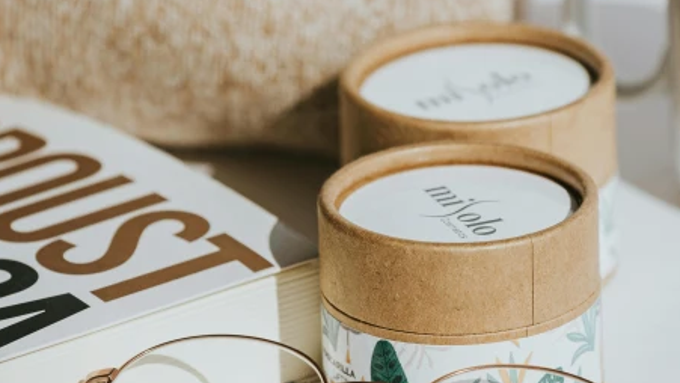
By how much does the camera's distance to the white circular label on lid located at (x=477, y=83) exceed its distance to the point at (x=502, y=278)? -> 0.091 m
Depth-wise, the round kraft paper box located at (x=457, y=275) or the point at (x=667, y=327): which comes first? -> The round kraft paper box located at (x=457, y=275)
depth of the point at (x=468, y=300) -> 0.458 m
